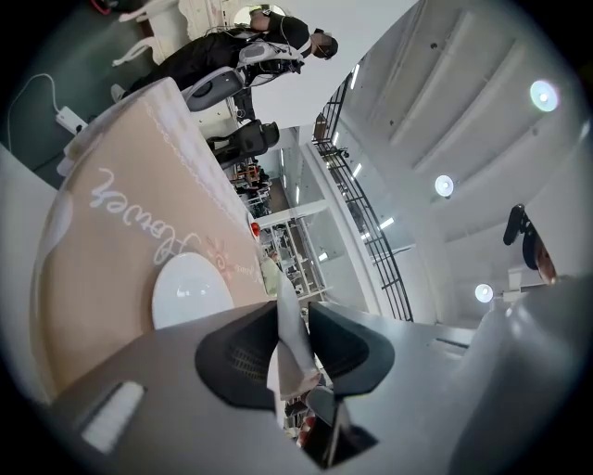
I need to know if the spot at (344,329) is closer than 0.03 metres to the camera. no
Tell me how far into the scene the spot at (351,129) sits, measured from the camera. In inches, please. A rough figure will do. about 173 inches
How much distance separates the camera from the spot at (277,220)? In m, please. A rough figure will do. about 3.40 metres
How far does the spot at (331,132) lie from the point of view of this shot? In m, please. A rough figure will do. about 4.08 metres
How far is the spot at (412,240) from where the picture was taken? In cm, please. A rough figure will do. about 372 centimetres
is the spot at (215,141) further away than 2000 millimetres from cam no
